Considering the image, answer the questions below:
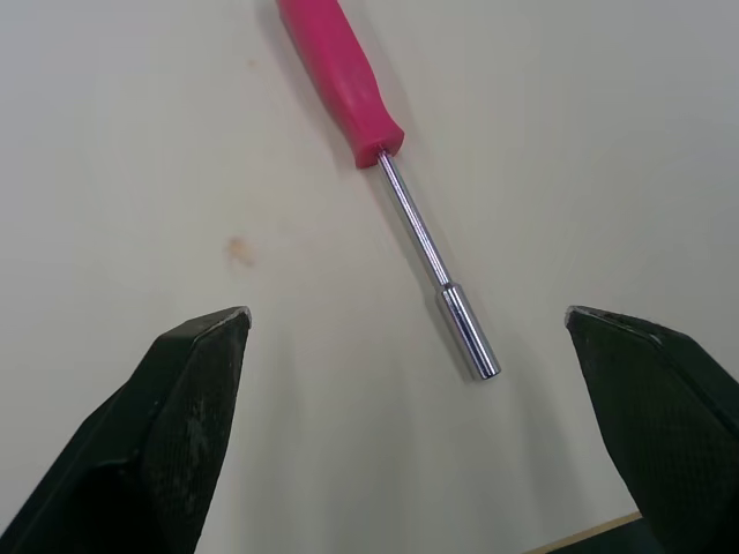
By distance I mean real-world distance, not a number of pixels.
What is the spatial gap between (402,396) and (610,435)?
7.4 centimetres

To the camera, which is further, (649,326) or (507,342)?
(507,342)

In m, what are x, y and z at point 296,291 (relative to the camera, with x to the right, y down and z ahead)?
(-0.026, 0.004, 0.154)

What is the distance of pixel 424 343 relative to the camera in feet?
0.508

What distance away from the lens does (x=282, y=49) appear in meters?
0.179

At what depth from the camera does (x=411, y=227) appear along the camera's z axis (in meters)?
0.165

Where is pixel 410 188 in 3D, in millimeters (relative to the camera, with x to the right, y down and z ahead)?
(14, -34, 172)

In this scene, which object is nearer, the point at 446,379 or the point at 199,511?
the point at 199,511

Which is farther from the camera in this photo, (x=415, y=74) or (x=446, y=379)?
(x=415, y=74)

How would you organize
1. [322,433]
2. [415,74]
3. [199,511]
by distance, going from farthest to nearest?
1. [415,74]
2. [322,433]
3. [199,511]

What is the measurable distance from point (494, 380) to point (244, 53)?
15.4 cm

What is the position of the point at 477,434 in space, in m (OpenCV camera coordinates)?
(0.034, 0.050, 0.148)

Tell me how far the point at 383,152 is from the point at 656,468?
0.128 meters

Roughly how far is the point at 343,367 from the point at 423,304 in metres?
0.035

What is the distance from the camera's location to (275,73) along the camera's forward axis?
17.5 cm

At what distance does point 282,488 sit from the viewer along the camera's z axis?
128mm

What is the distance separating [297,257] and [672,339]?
11.3 centimetres

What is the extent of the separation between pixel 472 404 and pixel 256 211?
3.90 inches

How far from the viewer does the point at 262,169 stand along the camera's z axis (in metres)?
0.164

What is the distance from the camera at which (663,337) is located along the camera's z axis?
0.074m

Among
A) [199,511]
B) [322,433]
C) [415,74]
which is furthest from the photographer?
[415,74]

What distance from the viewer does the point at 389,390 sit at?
15.0 cm

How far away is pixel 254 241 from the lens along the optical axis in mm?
157
